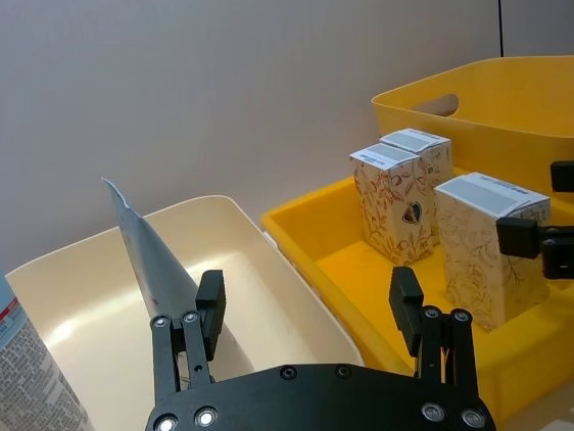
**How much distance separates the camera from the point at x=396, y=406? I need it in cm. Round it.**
11 cm.

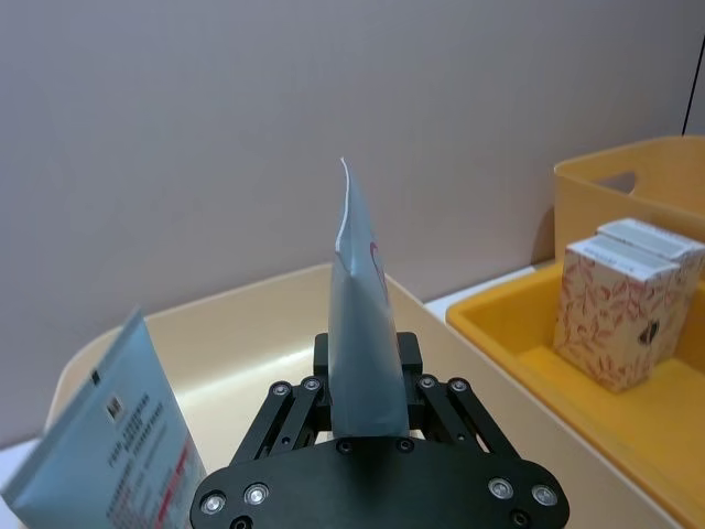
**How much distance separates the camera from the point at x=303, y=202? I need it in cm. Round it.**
37 cm.

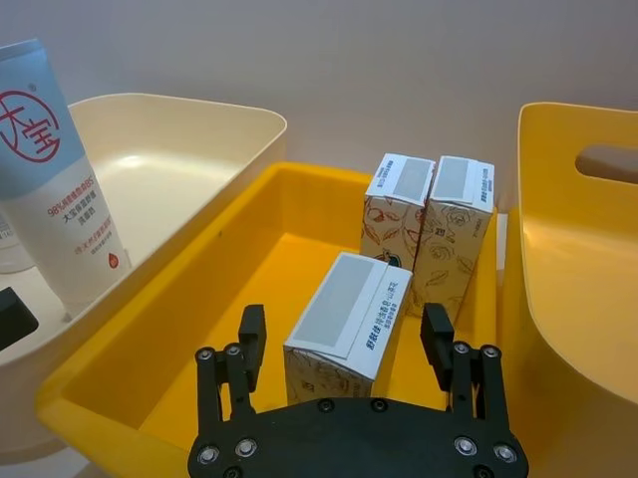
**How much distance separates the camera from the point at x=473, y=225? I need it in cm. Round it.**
22 cm.

